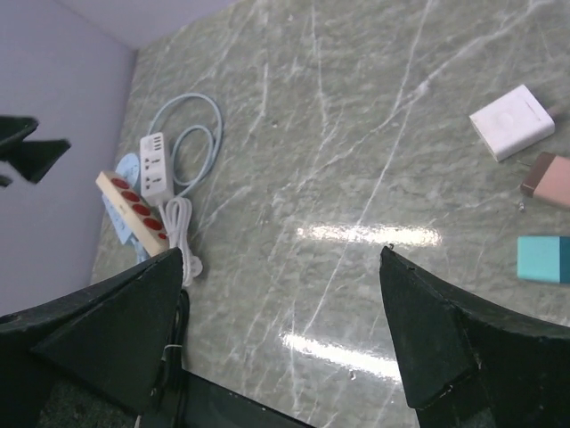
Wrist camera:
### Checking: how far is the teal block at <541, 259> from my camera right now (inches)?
12.3

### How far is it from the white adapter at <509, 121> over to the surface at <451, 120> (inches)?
2.9

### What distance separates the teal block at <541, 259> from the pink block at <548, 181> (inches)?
2.8

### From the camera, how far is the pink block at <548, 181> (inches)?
12.6

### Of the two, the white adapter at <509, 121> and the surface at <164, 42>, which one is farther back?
surface at <164, 42>

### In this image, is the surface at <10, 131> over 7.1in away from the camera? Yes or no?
yes

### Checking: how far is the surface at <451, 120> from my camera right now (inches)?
16.1

